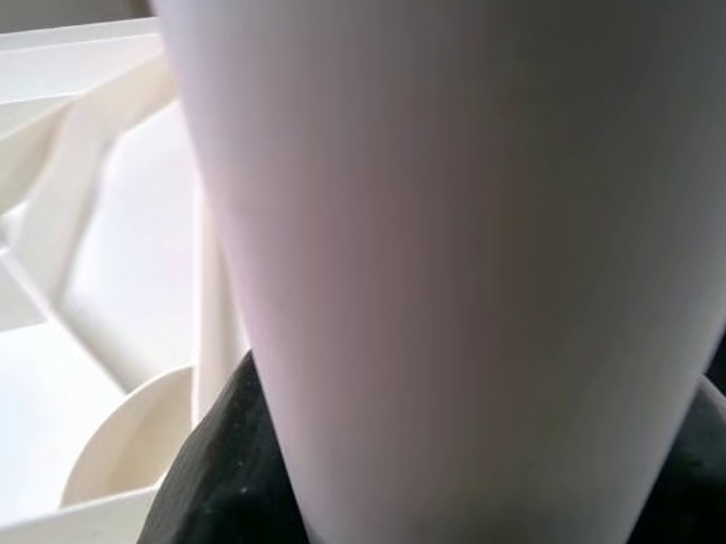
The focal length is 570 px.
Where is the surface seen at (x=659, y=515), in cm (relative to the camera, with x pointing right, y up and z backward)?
(3.1, -2.6, -5.8)

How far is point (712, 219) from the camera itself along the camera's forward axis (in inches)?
1.67

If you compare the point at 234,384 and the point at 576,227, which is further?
the point at 234,384

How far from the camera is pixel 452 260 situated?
0.140 feet

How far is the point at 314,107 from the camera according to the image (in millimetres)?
40

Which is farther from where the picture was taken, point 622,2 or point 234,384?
point 234,384

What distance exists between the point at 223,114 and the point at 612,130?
0.095 ft

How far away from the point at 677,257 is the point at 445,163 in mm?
21

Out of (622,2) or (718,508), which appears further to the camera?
(718,508)

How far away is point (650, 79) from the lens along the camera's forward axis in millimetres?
36

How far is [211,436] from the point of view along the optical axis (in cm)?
6.4

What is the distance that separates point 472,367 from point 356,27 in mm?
28

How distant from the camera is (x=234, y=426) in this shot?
6.4 centimetres

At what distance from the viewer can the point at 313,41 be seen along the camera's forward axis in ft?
0.125

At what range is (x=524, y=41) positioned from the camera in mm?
35

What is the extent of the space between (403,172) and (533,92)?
10 mm

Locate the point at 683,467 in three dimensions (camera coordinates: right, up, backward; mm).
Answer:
(33, -20, -56)

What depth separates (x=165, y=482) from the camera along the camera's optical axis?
0.210ft

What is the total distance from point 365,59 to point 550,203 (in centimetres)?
1.6

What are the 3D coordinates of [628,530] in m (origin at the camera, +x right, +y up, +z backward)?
(0.028, -0.027, -0.058)
